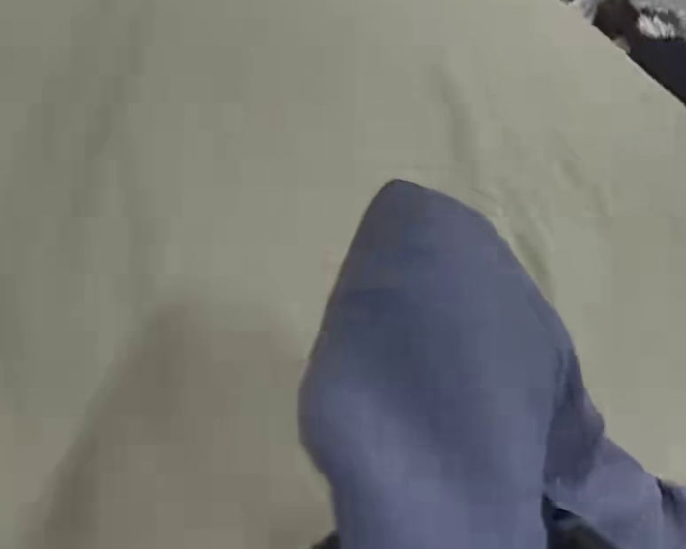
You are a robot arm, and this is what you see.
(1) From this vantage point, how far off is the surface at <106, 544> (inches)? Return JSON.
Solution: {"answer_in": 5}
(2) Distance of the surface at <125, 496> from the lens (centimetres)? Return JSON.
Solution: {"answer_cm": 13}
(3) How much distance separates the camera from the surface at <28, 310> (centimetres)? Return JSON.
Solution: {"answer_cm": 15}
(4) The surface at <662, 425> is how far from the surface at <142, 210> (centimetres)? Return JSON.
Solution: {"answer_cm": 26}
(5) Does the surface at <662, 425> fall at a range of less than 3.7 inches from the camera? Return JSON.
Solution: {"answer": false}
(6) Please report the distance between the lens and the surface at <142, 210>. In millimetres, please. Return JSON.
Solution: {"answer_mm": 184}
